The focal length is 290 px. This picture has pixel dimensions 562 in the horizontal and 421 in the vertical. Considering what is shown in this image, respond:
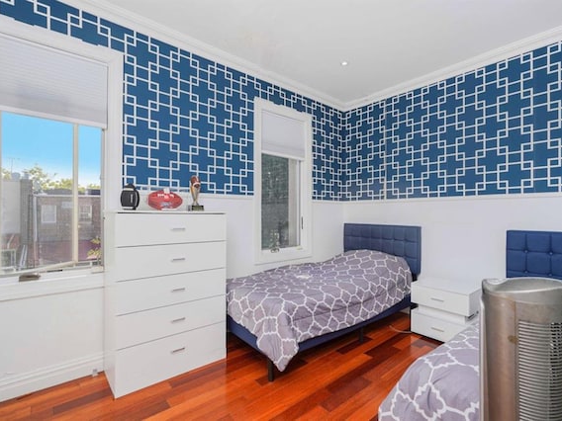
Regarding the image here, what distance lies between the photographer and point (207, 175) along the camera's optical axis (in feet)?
9.37

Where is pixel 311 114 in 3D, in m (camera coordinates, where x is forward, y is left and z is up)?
(3.83, -0.40, 1.28)

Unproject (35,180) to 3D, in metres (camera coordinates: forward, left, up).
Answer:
(2.11, 1.78, 0.22)

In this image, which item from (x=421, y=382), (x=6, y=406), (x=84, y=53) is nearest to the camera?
(x=421, y=382)

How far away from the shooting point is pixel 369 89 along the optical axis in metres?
3.69

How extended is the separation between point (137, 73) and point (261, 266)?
7.25 ft

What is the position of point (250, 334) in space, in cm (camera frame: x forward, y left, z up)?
(230, 24, -98)

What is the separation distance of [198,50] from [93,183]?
1559 mm

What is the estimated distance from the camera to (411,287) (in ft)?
10.1

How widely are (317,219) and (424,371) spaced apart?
2670 mm

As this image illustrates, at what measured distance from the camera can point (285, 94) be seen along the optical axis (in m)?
3.54

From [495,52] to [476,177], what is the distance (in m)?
1.20

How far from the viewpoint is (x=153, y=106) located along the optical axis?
8.30 ft

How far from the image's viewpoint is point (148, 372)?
2.05m

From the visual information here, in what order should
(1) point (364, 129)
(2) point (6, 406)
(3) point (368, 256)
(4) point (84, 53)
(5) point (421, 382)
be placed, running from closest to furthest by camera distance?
(5) point (421, 382) → (2) point (6, 406) → (4) point (84, 53) → (3) point (368, 256) → (1) point (364, 129)

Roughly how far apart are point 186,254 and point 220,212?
0.44 metres

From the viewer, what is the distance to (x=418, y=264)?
3312 millimetres

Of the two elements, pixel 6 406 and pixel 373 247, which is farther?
pixel 373 247

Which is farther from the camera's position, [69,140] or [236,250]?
[236,250]

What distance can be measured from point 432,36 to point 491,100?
899 mm

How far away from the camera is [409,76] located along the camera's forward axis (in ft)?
10.9

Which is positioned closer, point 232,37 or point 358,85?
point 232,37

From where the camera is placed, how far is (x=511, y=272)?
260 centimetres
